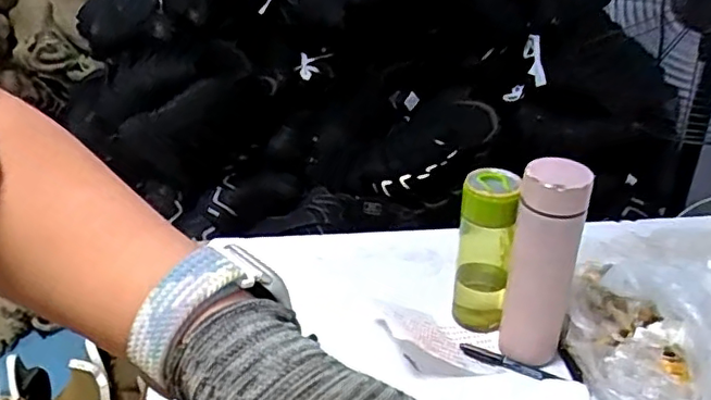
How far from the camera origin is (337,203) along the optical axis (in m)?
1.616

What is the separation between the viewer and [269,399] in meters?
0.217

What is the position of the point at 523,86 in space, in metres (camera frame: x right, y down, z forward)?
(0.490, -0.331, 1.870)

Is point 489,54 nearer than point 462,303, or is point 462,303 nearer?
point 462,303

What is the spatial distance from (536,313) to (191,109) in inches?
52.55

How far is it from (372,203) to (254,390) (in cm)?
136.9

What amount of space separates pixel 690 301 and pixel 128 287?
0.593m

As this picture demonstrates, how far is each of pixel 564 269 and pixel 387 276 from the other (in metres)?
0.295

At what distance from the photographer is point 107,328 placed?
26.7cm

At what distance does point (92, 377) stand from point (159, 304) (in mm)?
1399

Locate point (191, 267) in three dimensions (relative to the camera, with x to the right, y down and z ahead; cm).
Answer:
(-6.4, 2.7, 25.2)

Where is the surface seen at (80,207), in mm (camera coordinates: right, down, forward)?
(-121, 3, 281)

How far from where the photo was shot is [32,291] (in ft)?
0.934

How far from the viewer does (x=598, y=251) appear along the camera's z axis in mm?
973

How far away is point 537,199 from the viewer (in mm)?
617

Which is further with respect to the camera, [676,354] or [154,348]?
[676,354]

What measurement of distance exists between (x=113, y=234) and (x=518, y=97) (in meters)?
1.748

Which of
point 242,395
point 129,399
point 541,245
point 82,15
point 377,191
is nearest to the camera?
point 242,395

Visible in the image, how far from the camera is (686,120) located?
145.7 cm

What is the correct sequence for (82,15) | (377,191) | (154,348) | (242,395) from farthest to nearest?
(82,15) → (377,191) → (154,348) → (242,395)

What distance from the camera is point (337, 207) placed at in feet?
5.315

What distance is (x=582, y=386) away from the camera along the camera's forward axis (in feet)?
2.193

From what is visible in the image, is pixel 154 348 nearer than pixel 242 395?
No
